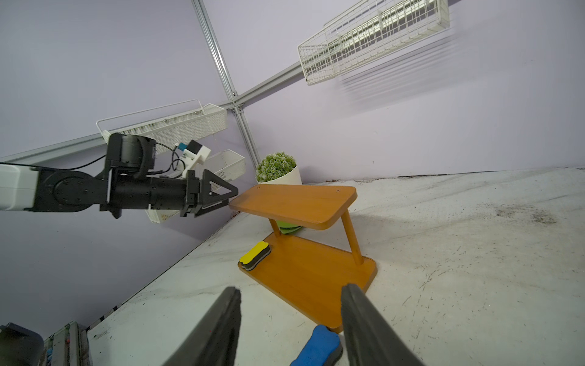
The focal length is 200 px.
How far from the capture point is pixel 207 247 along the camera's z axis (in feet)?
2.134

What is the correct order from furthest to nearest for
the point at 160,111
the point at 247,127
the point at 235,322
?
the point at 247,127, the point at 160,111, the point at 235,322

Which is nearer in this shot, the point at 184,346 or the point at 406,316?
the point at 184,346

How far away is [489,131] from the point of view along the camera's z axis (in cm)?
45.1

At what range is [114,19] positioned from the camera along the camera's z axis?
0.622 metres

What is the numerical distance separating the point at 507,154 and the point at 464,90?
0.530 ft

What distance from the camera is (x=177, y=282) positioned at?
53.5 cm

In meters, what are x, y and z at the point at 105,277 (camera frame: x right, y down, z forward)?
(-0.525, 0.263, 0.585)

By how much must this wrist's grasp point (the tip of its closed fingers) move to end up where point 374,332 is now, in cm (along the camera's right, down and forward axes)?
(2.8, -0.3, -2.8)

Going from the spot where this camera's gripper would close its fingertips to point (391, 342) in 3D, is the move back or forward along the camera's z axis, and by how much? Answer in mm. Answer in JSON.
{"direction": "back", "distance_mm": 32}

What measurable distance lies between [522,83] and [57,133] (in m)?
1.060

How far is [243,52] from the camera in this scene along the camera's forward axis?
77.7 cm

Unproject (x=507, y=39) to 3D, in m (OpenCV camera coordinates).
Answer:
(0.415, -0.246, 0.389)

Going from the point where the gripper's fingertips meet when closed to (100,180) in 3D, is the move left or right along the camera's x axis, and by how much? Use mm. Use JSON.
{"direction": "left", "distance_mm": 300}

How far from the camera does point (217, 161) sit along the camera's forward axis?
2.688 ft

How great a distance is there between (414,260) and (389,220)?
0.118 m

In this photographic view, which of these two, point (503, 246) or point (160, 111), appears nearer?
point (503, 246)

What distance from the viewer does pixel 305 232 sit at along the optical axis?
1.741 feet

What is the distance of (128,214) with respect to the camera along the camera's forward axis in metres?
0.631

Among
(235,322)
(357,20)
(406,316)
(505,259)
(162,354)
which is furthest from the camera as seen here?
(357,20)

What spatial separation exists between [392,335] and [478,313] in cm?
28.4

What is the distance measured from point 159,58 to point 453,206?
3.111 feet

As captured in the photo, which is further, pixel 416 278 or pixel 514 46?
pixel 514 46

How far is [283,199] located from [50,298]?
25.49 inches

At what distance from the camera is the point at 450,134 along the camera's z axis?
0.496 metres

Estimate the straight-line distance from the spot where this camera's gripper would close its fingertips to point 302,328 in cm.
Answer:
26.5

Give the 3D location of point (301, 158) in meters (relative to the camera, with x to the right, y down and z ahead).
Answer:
(0.048, -0.076, 0.817)
